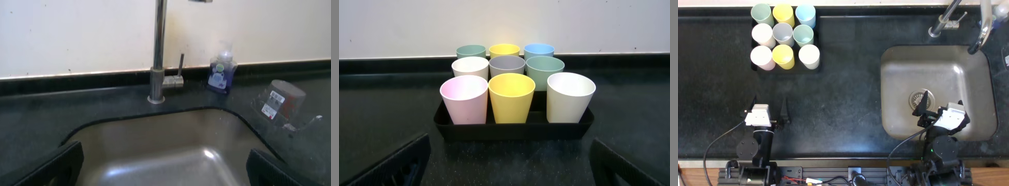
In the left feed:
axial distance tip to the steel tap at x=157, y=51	33.9 centimeters.
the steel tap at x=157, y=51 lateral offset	2.4 centimeters to the left.
